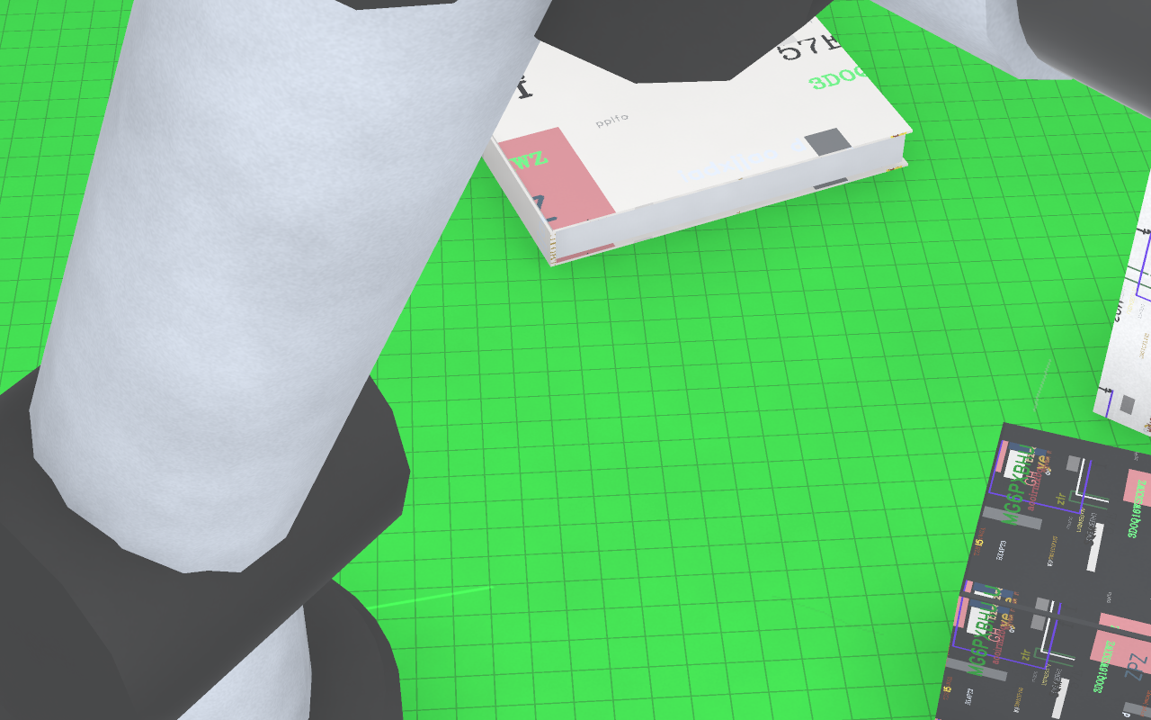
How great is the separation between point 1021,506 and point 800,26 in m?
0.291

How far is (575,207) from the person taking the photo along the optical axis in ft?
2.466

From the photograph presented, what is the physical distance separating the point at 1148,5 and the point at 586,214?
48.2 centimetres

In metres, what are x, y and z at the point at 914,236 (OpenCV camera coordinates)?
(0.118, -0.043, 0.766)

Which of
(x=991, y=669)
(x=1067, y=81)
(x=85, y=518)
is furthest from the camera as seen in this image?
(x=1067, y=81)

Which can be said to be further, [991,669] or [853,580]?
[853,580]

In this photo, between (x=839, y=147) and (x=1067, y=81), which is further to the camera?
(x=1067, y=81)

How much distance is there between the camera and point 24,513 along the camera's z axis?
1.543ft

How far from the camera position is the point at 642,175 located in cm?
76.4

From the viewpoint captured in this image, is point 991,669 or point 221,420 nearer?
point 221,420

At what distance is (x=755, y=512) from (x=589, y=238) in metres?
0.130

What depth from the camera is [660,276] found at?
751 mm

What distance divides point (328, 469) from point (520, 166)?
276 mm

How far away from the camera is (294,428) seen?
0.435 metres

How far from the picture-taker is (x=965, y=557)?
661 mm

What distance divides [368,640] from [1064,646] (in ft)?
0.603

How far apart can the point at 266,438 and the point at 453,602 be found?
0.730 feet

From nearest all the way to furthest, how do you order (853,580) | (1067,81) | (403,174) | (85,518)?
(403,174) → (85,518) → (853,580) → (1067,81)

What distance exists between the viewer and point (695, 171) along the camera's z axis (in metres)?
0.765

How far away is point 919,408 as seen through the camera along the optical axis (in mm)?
706

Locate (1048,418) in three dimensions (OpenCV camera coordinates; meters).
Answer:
(0.152, 0.019, 0.703)

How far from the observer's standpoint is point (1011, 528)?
568 mm

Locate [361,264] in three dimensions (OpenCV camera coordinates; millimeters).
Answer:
(-37, -17, 383)
